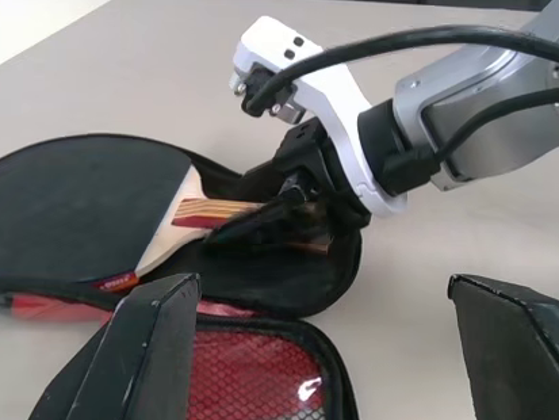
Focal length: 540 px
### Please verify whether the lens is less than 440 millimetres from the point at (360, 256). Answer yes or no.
yes

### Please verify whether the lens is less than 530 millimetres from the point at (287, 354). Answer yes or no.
yes

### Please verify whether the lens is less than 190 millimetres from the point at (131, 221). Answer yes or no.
no

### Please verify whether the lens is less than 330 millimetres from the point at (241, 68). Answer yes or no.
yes

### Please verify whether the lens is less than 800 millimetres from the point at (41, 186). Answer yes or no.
yes

